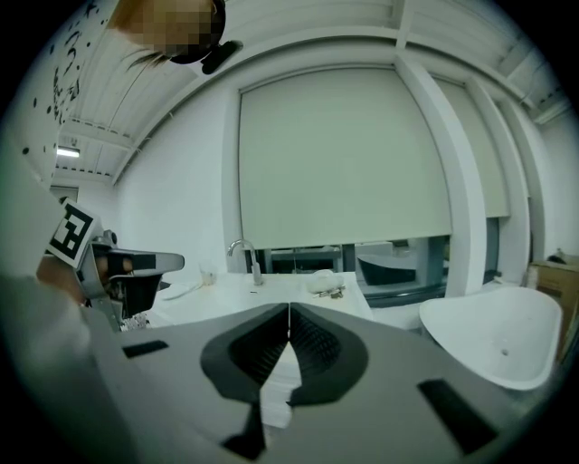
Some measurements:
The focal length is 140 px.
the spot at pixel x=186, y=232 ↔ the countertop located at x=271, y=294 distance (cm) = 85
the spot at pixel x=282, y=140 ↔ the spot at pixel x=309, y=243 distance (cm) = 77
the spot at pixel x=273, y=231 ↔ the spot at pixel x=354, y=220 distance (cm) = 53
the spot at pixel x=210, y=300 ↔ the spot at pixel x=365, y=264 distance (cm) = 146
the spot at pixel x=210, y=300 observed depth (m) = 0.58
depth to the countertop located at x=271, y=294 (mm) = 614
